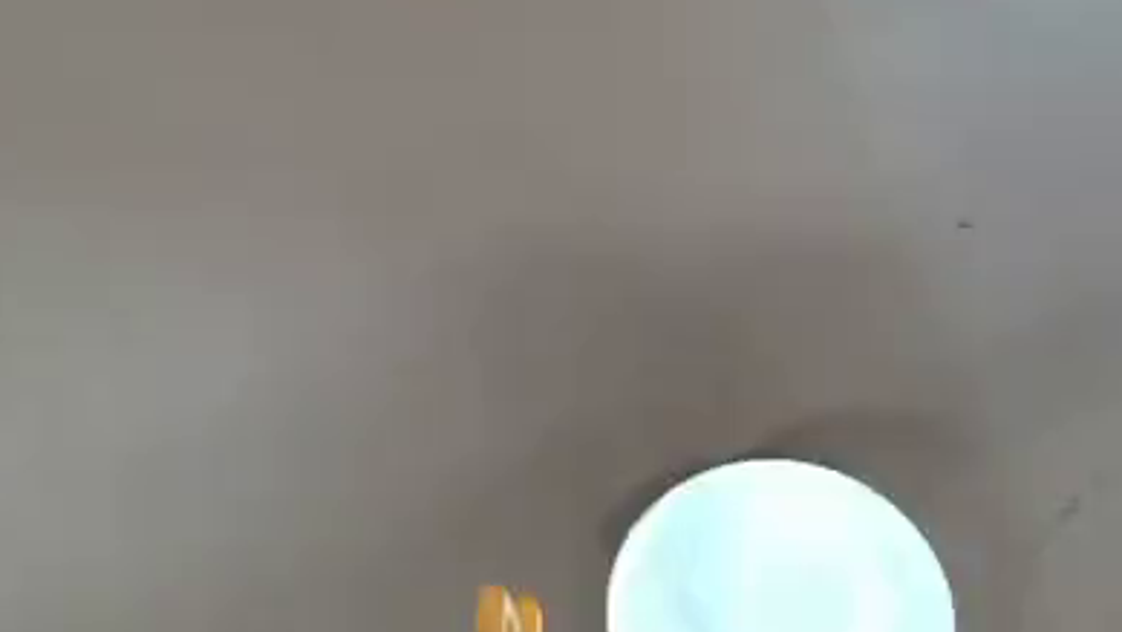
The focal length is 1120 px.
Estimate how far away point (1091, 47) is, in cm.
38.6
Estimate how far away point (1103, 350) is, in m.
0.399
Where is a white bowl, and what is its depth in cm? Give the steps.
Pixel: (780, 598)
Opposite edges: (610, 621), (953, 621)
Span in pixels = 953 - 610 = 343 px
Physical span ≈ 11.9 cm
Distance from the camera = focal length * physical span / span in pixels = 1120 * 11.9 / 343 = 38.9 cm
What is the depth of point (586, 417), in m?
0.441
